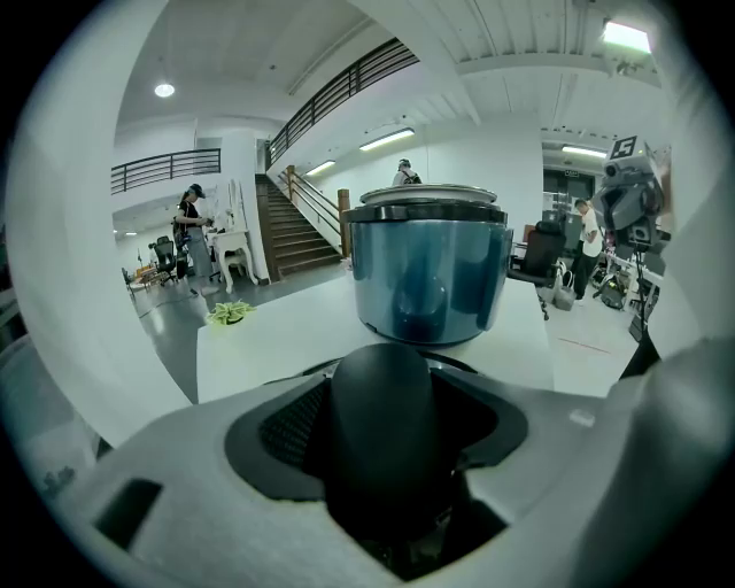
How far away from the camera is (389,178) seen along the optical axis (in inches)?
131.45

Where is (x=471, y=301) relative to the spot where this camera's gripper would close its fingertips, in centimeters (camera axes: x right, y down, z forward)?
(11.0, -4.1, 8.2)

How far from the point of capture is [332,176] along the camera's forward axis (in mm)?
4336

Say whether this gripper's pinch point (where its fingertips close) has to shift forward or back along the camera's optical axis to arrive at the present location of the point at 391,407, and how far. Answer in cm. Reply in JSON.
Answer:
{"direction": "back", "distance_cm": 2.7}

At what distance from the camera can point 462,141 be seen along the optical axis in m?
2.215

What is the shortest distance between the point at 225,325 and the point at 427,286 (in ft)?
1.357

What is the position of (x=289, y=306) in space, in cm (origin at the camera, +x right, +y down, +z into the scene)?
(-20.5, 3.7, 40.5)

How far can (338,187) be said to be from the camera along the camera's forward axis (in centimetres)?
434.6

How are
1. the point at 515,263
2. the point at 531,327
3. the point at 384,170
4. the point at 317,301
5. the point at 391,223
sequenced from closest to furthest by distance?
the point at 391,223, the point at 531,327, the point at 317,301, the point at 515,263, the point at 384,170

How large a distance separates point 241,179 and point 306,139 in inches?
91.46

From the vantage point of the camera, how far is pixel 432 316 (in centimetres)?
20.1

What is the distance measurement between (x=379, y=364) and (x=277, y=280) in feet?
8.281

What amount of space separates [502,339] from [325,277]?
2.269m

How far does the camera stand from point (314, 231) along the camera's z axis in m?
3.428

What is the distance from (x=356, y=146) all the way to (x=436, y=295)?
15.434ft

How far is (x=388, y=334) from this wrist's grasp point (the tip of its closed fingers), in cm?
12.9

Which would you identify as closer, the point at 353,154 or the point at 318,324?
the point at 318,324

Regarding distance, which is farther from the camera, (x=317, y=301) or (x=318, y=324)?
(x=317, y=301)

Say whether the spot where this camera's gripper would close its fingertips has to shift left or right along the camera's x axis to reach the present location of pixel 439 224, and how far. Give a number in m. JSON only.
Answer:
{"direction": "right", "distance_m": 0.059}

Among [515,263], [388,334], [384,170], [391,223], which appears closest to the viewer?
[391,223]

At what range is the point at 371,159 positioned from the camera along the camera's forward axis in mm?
3427

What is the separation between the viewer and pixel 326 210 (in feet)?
10.240

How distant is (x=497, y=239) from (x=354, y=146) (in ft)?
15.378

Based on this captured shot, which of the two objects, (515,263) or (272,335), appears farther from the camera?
(515,263)

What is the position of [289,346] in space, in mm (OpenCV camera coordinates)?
(-137, 91, 264)

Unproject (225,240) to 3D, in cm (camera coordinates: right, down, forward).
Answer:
(-184.5, -63.8, 174.4)

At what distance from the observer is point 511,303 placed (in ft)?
1.212
